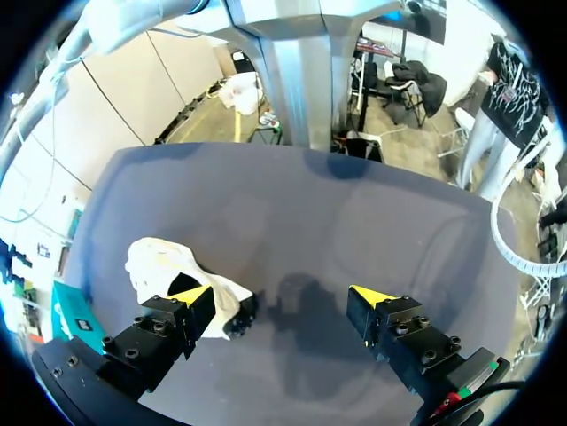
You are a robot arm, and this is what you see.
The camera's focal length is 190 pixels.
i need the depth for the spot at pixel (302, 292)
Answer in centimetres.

27.5

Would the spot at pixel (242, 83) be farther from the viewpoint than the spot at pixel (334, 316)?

Yes.

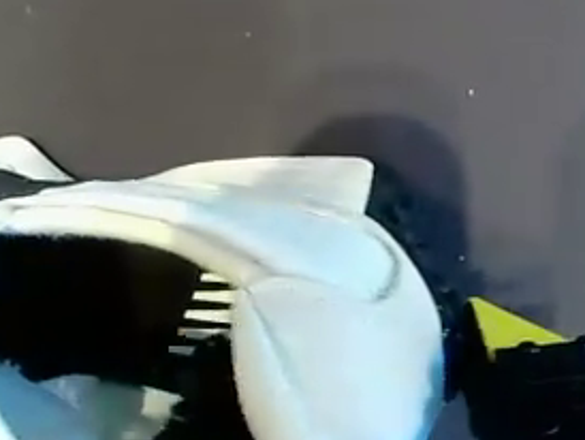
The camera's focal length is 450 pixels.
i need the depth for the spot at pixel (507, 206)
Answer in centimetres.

15.0

